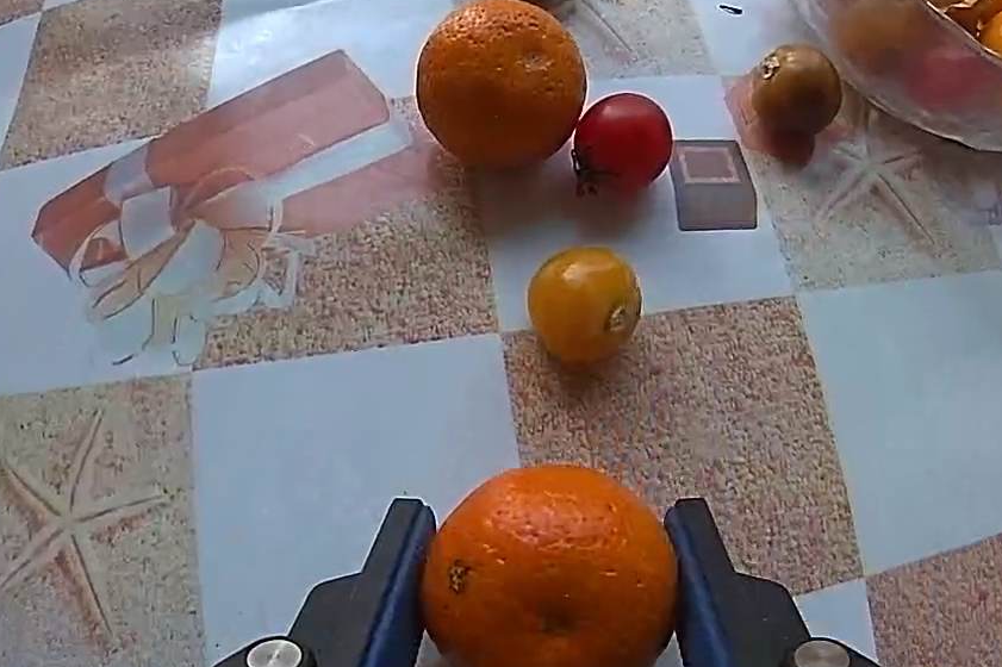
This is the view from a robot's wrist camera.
If a sensor reports each object's distance from the lens in meters, which reading would be lower, the orange located at (552,571) or the red tomato located at (624,141)? Answer: the orange
Which of the red tomato located at (624,141) or the orange located at (552,571) could the wrist camera touch with a shorter straight move? Answer: the orange
